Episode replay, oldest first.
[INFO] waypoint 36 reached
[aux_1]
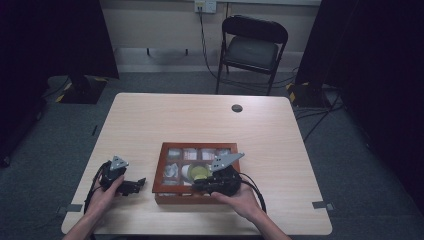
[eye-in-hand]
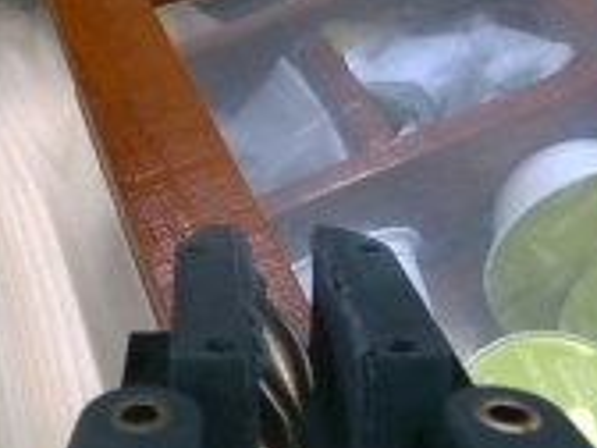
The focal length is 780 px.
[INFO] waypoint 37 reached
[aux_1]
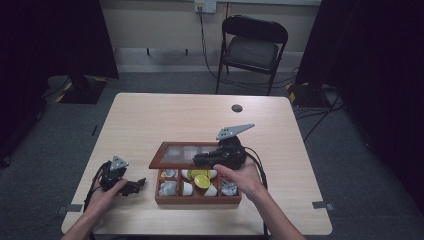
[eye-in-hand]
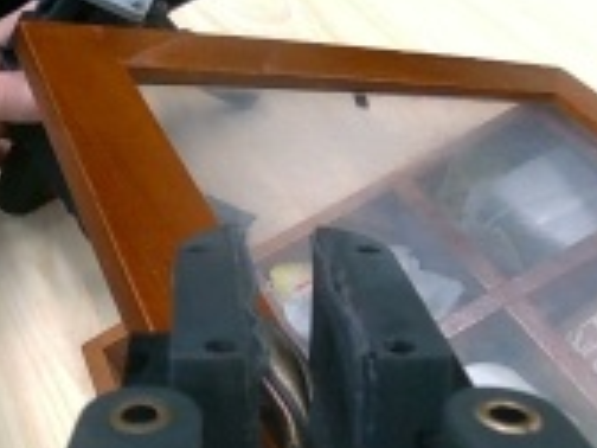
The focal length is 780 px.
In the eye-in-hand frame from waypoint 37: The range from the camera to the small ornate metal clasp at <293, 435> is 10.8 cm.
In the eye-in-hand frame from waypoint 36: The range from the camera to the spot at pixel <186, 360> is 7.8 cm.
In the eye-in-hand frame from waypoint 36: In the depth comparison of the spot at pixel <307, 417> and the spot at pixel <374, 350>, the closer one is the spot at pixel <374, 350>.
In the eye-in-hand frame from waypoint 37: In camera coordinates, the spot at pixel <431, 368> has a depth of 7.9 cm.
